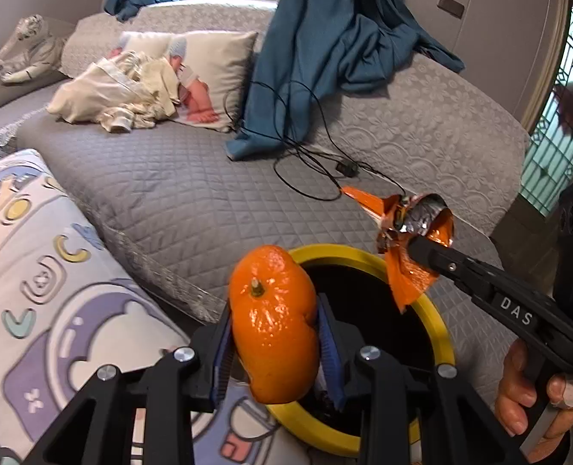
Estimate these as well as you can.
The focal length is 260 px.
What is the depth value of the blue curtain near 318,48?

70.3 centimeters

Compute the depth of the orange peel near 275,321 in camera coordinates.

9.0 centimeters

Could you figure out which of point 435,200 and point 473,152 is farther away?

Point 473,152

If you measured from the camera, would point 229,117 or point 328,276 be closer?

Point 328,276

